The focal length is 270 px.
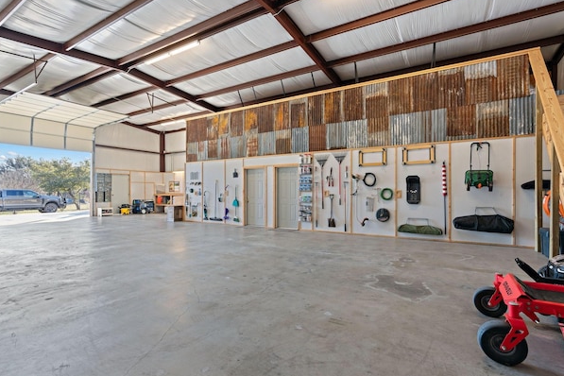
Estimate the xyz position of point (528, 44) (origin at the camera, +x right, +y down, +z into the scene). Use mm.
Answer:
(6883, -3992, 7612)

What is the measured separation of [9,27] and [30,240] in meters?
5.34

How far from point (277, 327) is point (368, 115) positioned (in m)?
6.98

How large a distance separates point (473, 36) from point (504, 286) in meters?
7.95

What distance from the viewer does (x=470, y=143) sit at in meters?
6.62

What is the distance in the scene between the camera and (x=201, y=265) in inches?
173

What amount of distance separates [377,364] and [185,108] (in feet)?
45.9

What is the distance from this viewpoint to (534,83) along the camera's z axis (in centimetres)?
616

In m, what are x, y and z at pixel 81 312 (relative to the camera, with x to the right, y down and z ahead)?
(-1.99, 1.24, 2.66)

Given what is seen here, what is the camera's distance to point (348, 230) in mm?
7991

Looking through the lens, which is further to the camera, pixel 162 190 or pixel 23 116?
pixel 162 190

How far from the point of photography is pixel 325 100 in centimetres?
864

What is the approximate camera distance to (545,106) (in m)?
3.94

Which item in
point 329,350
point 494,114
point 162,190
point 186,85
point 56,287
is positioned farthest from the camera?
point 162,190

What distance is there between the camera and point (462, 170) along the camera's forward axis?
6678 mm

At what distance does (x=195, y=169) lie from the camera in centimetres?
1154

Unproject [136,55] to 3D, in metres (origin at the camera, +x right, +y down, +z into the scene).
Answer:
(-4.43, -4.03, 8.22)

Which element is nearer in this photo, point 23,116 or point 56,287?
point 56,287

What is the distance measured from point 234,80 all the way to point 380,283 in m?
9.39

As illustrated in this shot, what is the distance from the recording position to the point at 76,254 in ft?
17.1

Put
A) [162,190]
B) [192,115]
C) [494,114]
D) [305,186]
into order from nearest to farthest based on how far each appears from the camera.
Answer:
[494,114] < [305,186] < [192,115] < [162,190]

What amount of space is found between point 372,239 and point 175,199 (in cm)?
1389

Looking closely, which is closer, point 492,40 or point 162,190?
point 492,40
